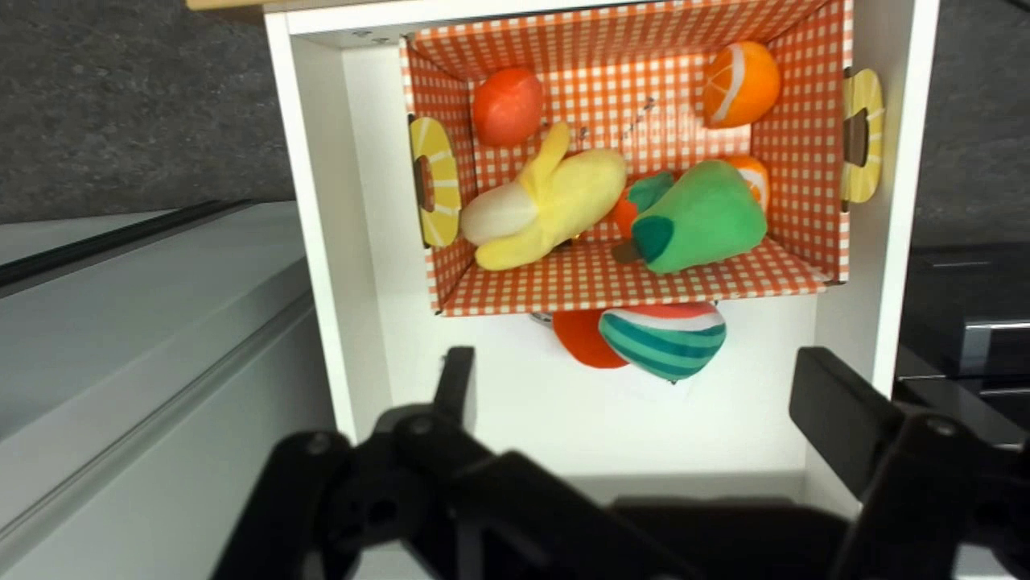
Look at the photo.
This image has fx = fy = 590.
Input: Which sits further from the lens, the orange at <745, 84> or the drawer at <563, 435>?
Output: The drawer
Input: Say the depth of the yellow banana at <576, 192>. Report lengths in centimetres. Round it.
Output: 41 centimetres
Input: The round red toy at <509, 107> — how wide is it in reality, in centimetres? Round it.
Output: 5 centimetres
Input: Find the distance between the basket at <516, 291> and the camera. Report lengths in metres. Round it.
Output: 0.40 metres
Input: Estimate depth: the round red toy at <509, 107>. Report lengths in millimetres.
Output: 408 millimetres
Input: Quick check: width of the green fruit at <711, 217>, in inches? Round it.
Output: 3 inches
